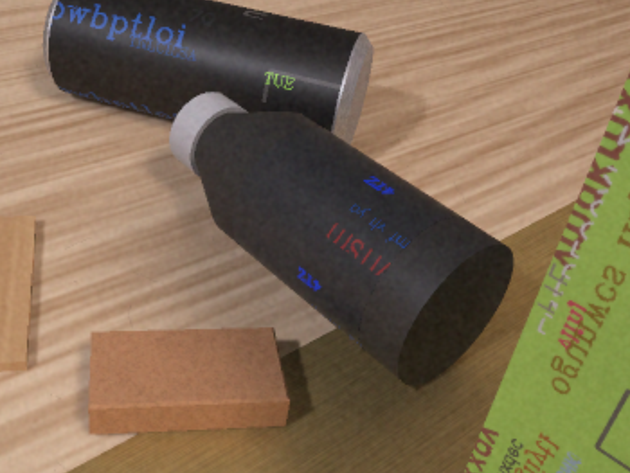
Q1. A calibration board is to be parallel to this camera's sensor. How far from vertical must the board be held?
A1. 36 deg

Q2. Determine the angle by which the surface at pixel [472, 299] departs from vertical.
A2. 0 deg

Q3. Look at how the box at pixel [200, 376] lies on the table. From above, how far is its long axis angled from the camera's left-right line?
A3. 11 deg

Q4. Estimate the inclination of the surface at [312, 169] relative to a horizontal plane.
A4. 24 deg

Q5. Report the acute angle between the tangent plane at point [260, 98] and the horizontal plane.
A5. 82 deg

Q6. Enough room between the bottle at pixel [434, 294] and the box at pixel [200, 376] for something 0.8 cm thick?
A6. yes

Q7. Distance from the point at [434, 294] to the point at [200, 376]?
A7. 6.7 cm

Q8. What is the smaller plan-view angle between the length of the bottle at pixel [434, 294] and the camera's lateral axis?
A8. 47 deg

